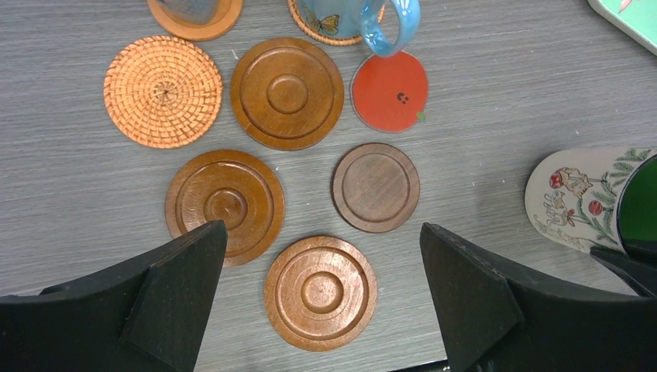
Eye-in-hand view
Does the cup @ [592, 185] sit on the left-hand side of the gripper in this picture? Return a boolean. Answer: false
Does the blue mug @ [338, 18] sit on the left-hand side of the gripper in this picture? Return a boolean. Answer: false
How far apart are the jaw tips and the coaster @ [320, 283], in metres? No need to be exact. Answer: 0.19 metres away.
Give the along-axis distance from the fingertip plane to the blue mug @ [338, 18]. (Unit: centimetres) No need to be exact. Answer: Estimated 22 centimetres.
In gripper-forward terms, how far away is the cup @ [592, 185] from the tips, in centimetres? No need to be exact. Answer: 9 centimetres forward.
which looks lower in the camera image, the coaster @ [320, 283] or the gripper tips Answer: In the camera image, the coaster @ [320, 283] appears lower than the gripper tips.
